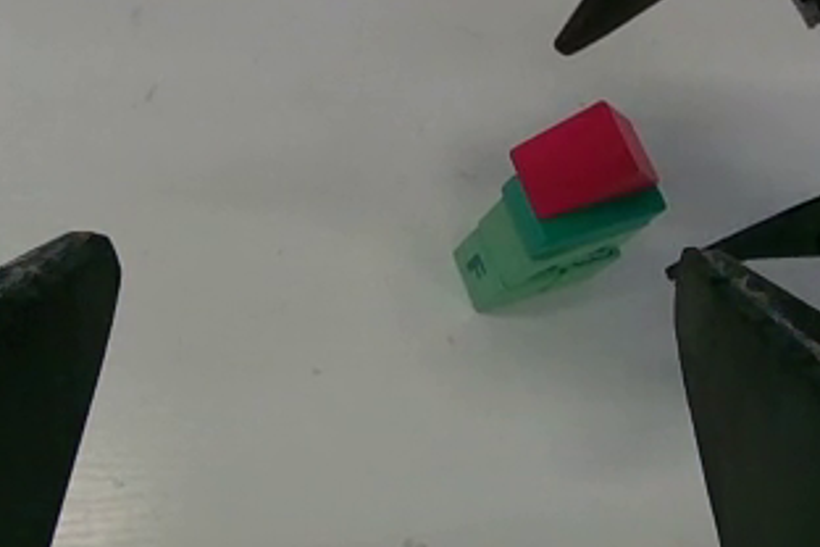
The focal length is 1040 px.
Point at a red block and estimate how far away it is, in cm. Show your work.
Location: (584, 164)
Edge pixels: (526, 194), (636, 139)
Apparent span = √((636 − 526)² + (194 − 139)²) = 123 px
True span ≈ 4.5 cm
Distance = focal length × true span ÷ apparent span = 1040 × 4.5 ÷ 123 = 38.0 cm
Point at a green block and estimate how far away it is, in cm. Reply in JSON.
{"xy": [616, 219], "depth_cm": 39.3}
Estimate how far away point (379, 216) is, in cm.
44.7
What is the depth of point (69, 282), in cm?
13.3
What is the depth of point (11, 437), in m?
0.12
